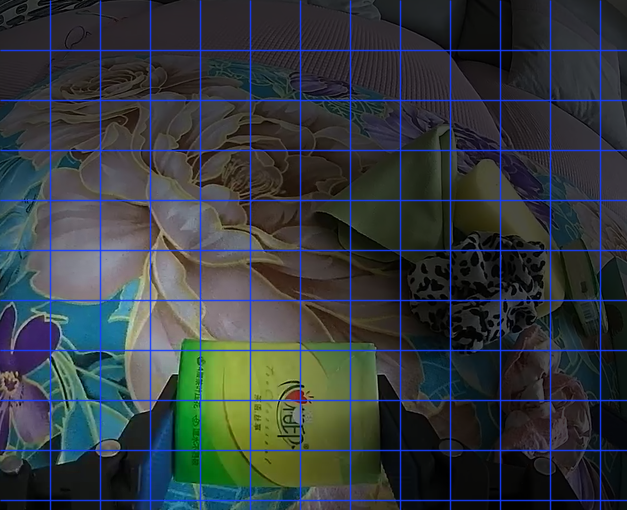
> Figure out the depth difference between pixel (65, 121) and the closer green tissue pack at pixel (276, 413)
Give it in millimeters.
Around 128 mm
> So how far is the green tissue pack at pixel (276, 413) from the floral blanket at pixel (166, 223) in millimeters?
Around 131 mm
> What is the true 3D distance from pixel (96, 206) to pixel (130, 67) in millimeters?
Around 234 mm
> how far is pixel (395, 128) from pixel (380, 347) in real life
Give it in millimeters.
Around 214 mm
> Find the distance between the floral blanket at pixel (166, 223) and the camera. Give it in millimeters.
Around 180 mm
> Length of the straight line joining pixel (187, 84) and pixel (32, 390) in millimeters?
Around 284 mm
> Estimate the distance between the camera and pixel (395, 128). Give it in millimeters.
Around 296 mm
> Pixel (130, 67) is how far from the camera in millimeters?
Around 302 mm
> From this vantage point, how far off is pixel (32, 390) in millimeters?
Around 108 mm
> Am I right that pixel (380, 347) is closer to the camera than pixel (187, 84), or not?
Yep
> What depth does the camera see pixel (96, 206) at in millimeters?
Around 175 mm
